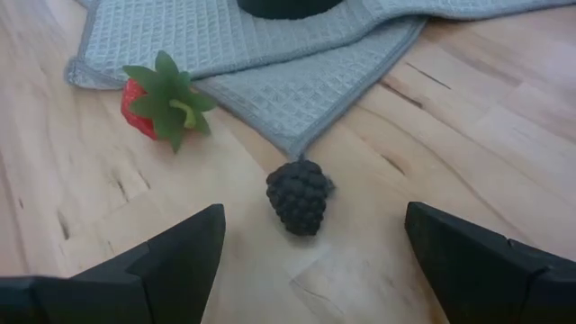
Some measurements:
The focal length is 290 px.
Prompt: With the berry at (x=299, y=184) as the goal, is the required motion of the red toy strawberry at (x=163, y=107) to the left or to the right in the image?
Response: right

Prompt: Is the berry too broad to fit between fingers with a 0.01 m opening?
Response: yes

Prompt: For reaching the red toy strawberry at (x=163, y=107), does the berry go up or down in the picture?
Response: up

